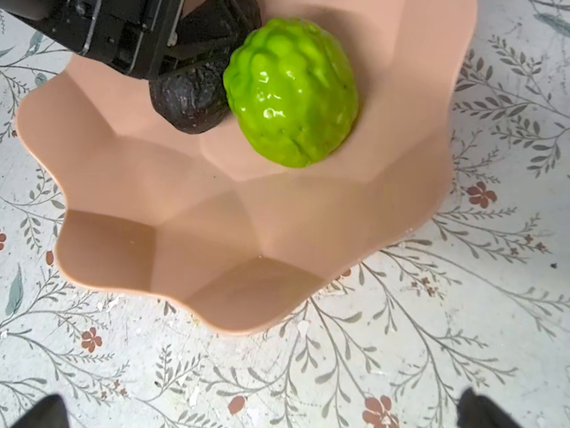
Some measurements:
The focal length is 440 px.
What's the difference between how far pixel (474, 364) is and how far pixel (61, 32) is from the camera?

About 0.057 m.

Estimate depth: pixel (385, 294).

About 0.259 m.

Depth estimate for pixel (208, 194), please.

About 0.277 m.

